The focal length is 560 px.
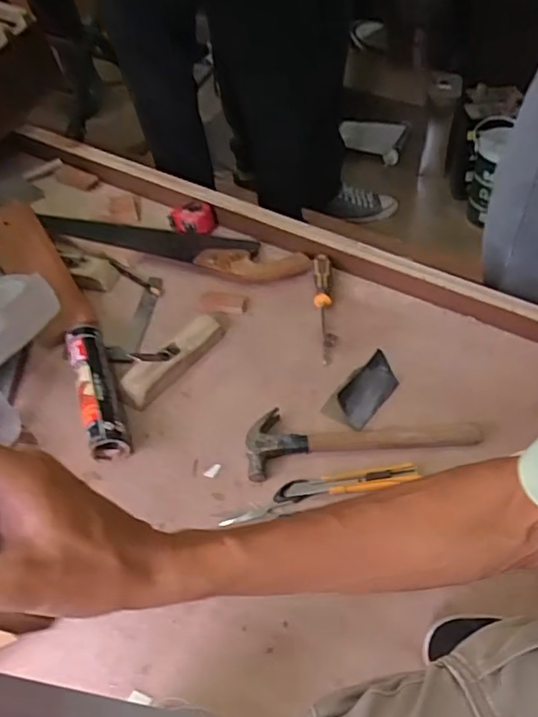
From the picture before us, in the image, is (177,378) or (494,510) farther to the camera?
(177,378)

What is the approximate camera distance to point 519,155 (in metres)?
0.920

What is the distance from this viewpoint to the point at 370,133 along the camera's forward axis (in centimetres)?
208.5

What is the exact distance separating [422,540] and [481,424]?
46.7cm

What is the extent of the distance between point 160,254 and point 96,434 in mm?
419

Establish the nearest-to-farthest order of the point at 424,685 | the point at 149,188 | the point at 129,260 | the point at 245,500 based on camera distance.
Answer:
the point at 424,685, the point at 245,500, the point at 129,260, the point at 149,188

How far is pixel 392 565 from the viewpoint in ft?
1.045

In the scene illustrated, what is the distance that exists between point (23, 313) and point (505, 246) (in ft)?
2.503

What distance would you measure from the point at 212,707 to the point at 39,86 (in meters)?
1.272

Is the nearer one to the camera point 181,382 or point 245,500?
point 245,500

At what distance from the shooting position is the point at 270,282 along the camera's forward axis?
3.337 ft

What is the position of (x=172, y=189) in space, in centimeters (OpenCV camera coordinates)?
(-16.4, -29.3, 117.4)

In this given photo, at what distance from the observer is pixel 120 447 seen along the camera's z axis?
2.547ft

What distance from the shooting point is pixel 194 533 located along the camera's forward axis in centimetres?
32.2

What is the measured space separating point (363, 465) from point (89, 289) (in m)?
0.556

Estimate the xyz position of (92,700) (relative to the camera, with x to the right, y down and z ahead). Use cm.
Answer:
(-12.6, 24.6, 38.7)

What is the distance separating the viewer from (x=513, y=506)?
33.1cm

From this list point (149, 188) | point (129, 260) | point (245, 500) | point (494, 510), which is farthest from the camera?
point (149, 188)

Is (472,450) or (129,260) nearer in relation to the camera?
(472,450)

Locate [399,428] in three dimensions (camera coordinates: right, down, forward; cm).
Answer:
(18.4, 10.0, 76.5)

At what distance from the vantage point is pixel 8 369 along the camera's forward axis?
0.867 m

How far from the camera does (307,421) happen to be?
0.809m

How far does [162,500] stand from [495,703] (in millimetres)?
555
